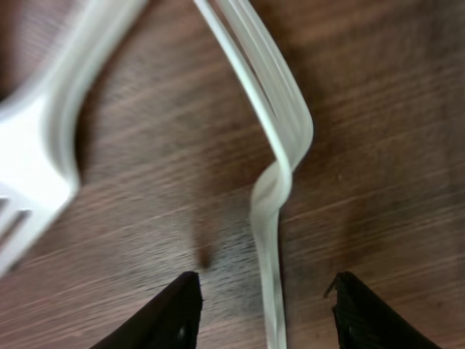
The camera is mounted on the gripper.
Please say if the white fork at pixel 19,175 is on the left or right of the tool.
Left.

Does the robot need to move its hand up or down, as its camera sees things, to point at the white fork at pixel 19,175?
Up.

